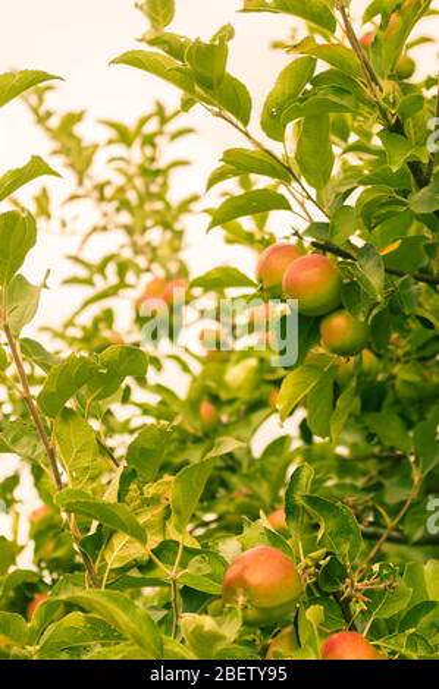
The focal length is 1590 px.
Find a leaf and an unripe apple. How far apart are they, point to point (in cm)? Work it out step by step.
Leaf: at (121, 617), depth ≈ 119.4 cm
Unripe apple: at (263, 585), depth ≈ 126.8 cm
Difference in the image plane ≈ 11.0 cm
Depth difference = 126.8 - 119.4 = 7.4 cm
Straight-line distance = √(difference in the image plane² + depth difference²) = √(11.0² + 7.4²) = 13.3 cm
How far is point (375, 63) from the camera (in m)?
1.61
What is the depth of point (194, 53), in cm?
156.3
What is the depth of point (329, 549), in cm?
138.2
